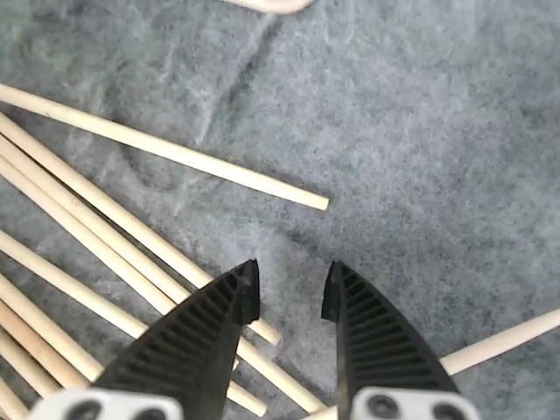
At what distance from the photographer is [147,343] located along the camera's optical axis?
89mm

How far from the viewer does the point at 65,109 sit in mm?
146

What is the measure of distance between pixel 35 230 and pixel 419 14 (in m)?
0.161

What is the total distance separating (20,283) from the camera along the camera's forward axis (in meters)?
0.151

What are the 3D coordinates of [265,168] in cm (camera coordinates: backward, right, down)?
(-14.5, -0.4, -1.4)

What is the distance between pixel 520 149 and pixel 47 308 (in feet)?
0.592

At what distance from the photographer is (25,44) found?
15.2 centimetres

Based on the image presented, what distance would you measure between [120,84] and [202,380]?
11.4 centimetres

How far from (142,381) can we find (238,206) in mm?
77

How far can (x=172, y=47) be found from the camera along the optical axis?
5.80 inches

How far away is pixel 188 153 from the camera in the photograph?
14.3 cm

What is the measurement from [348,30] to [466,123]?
0.053 metres

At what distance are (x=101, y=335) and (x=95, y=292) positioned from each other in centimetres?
1.6

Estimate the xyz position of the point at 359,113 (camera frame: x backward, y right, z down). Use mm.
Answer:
(-142, 30, -33)

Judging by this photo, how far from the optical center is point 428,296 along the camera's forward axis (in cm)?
14.1

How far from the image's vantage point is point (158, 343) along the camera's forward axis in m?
0.090

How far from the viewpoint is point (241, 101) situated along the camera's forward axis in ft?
0.478

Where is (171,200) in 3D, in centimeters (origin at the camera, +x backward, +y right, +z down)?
(-14.7, -3.8, -0.2)
